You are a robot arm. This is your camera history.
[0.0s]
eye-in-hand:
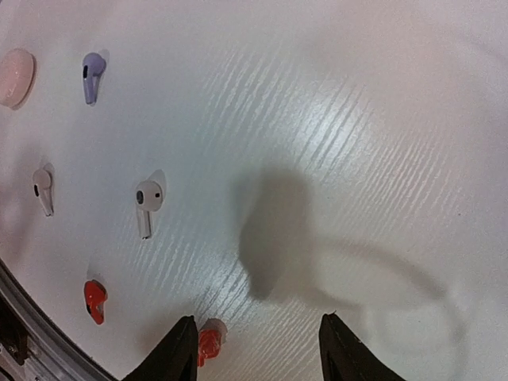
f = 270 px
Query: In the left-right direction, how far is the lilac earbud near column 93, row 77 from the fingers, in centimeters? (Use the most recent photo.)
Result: Left 9.9 centimetres
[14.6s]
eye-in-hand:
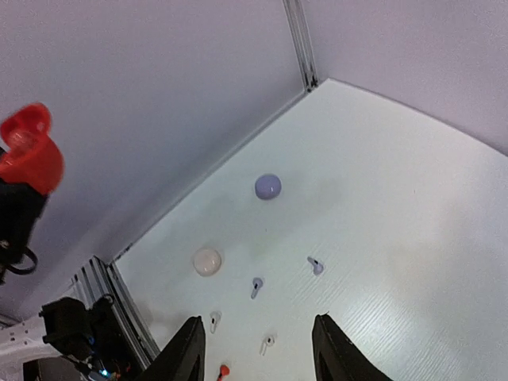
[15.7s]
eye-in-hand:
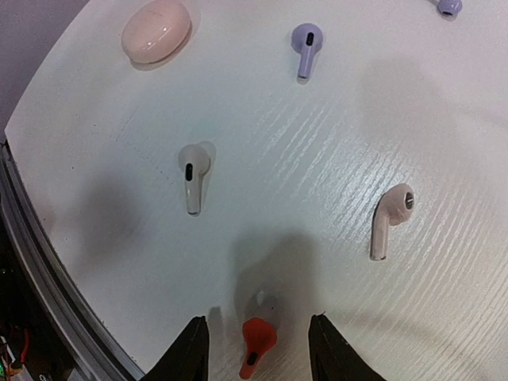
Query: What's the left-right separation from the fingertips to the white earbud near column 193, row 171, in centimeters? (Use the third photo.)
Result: Left 2.9 centimetres
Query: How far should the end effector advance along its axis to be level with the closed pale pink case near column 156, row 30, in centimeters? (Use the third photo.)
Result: 10.8 centimetres
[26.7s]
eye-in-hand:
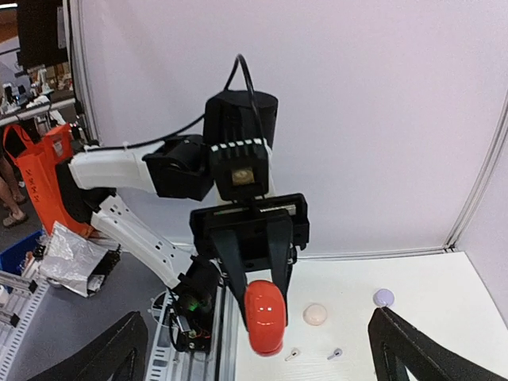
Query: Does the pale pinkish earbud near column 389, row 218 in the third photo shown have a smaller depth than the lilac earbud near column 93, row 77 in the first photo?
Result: Yes
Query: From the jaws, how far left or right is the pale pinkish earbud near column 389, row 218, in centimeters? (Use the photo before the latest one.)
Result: Right 5.5 centimetres
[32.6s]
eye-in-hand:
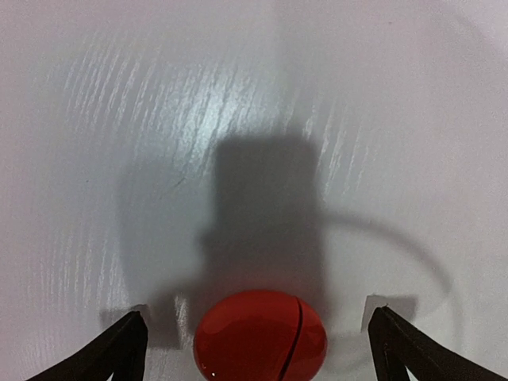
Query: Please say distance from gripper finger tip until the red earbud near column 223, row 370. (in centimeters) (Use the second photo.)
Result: 32.1 centimetres
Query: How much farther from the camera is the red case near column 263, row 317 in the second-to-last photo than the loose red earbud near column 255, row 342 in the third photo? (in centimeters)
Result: 3.9 centimetres
